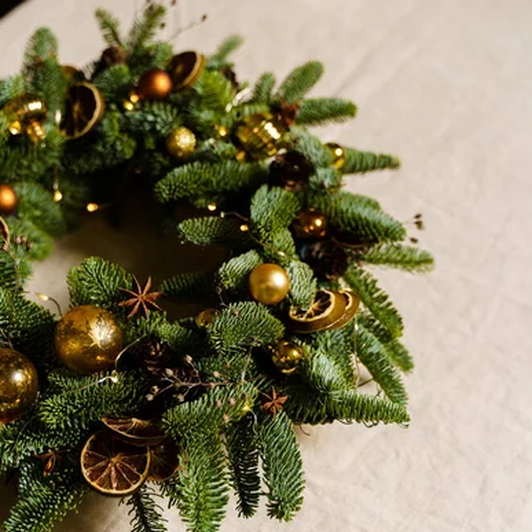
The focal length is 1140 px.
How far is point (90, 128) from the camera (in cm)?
102.1
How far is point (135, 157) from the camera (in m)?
1.06
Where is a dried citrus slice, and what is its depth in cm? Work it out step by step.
Location: (114, 463)
Edges: (83, 450), (146, 479)
Apparent size = √((146 - 83)² + (479 - 450)²) = 69 px
Actual size ≈ 5.2 cm
Depth = focal length × actual size / apparent size = 1140 × 5.2 / 69 = 85.9 cm
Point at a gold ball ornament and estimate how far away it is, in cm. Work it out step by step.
Location: (88, 340)
Edges: (69, 311), (106, 369)
Apparent size = √((106 - 69)² + (369 - 311)²) = 69 px
Actual size ≈ 5.2 cm
Depth = focal length × actual size / apparent size = 1140 × 5.2 / 69 = 85.9 cm
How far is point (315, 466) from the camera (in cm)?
97.2
